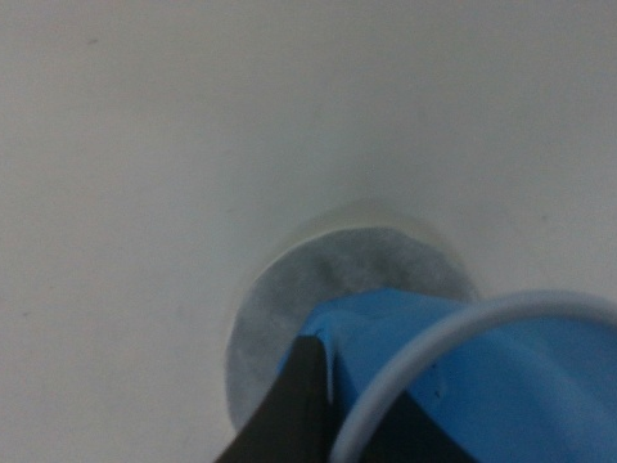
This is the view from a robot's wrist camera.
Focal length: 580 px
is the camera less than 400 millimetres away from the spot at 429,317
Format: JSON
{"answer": true}

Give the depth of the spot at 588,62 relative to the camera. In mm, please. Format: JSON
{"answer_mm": 209}

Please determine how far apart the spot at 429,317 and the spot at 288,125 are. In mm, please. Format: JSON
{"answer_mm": 80}

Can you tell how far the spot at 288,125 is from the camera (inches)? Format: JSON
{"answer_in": 7.6}

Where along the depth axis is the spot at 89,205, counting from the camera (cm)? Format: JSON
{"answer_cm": 18.4}

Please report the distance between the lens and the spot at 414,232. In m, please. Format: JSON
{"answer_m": 0.199}

